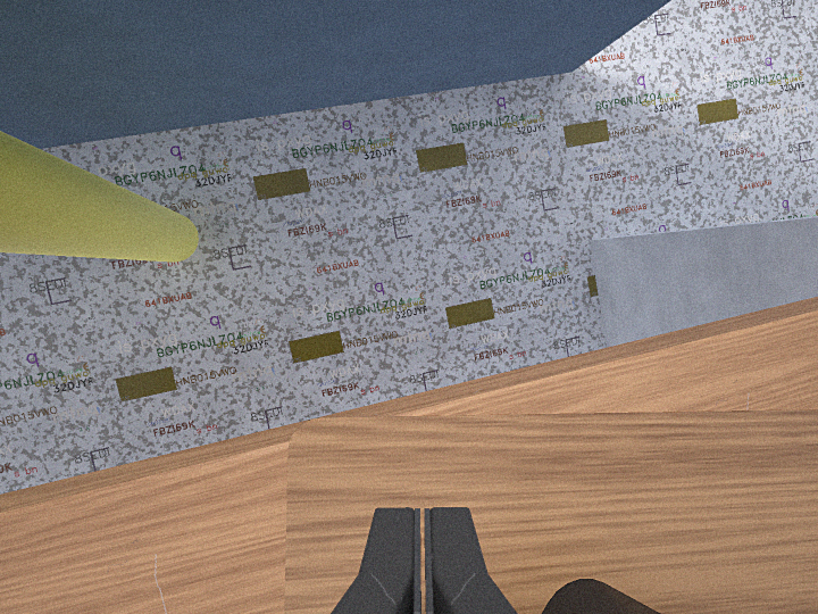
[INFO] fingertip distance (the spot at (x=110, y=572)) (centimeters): 14.6
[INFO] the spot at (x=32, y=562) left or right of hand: left
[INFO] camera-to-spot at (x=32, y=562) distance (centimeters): 20.7
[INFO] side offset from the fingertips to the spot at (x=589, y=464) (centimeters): 7.5 to the right
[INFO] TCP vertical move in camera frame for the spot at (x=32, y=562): down
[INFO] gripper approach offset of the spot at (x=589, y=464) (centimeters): 10.2
